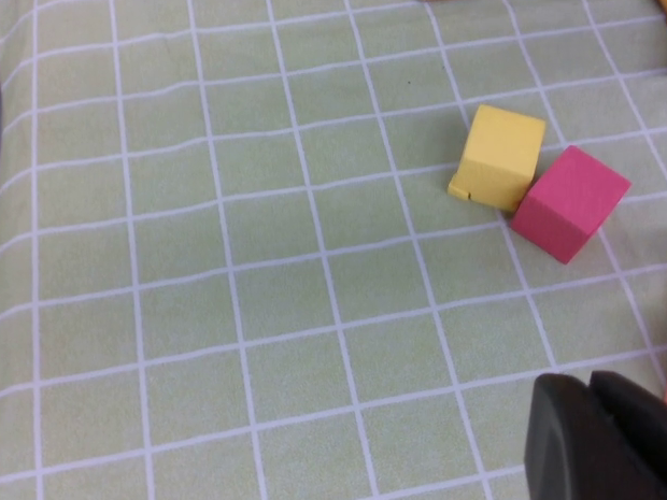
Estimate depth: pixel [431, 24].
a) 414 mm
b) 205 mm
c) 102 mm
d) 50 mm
a
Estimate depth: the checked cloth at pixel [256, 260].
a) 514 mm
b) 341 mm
b
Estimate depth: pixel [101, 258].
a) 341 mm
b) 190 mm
a
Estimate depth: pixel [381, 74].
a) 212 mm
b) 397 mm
b
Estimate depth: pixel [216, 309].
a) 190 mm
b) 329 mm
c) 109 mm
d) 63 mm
b
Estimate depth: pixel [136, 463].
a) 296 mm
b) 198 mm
a
